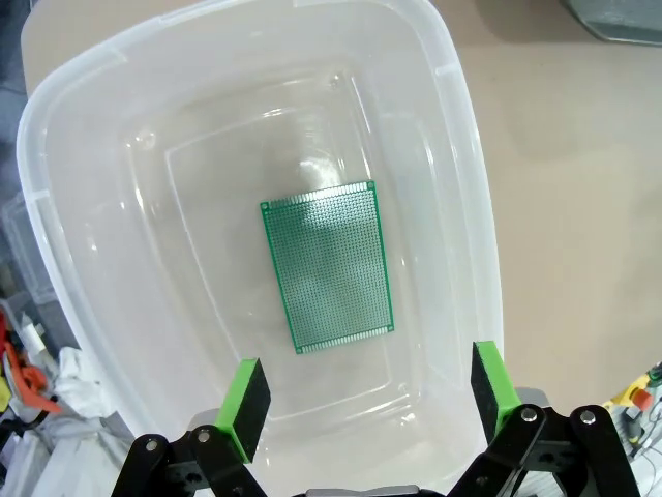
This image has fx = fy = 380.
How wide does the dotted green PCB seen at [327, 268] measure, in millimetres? 81 mm.
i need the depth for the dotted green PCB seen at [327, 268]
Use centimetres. 27.4 cm.
